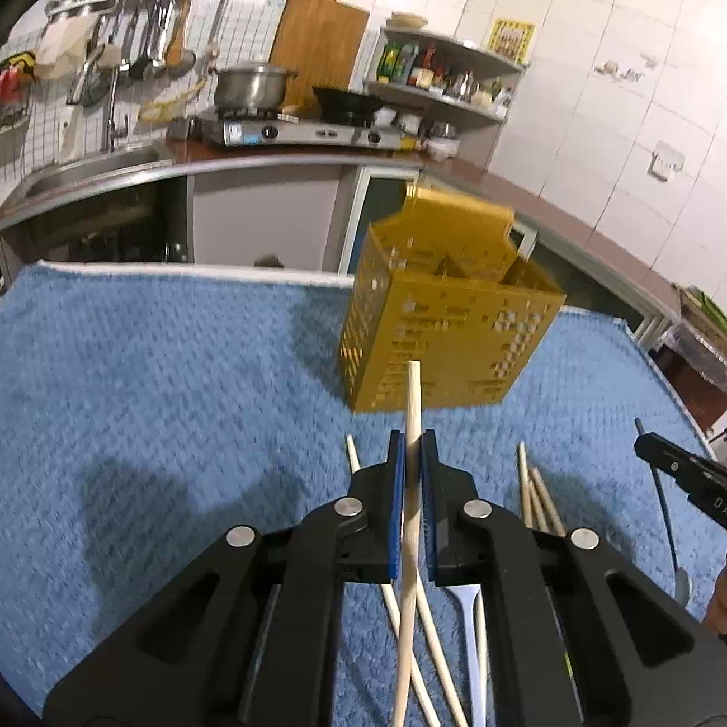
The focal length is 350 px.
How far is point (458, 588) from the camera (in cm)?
18.2
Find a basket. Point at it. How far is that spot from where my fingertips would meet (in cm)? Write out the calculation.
Where the fingertips would meet: pixel (410, 446), depth ≈ 13.1 cm
Basket: pixel (444, 293), depth ≈ 21.5 cm
Ahead = object depth − fingertip depth = 21.5 − 13.1 = 8.4 cm
Right of the fingertips ≈ 2.1 cm
Down from the fingertips ≈ -7.4 cm
Distance = √(ahead² + right² + down²) = √(8.4² + 2.1² + (-7.4)²) = 11.4 cm
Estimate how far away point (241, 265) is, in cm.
102.4
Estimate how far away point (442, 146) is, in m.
1.479
